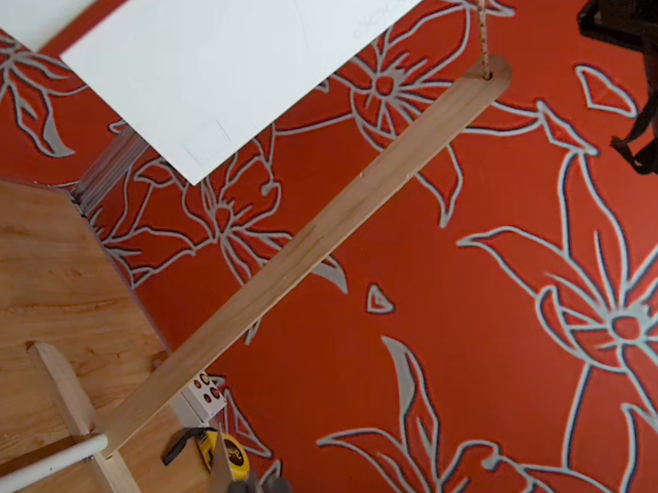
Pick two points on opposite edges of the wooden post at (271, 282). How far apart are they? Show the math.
Actual size ≈ 43.4 cm
Edges: (108, 437), (506, 61)
Size in the image = √((506 - 108)² + (437 - 61)²) = 548 px
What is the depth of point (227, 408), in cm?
74.7
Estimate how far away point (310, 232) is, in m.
0.393
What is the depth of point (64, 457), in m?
0.405
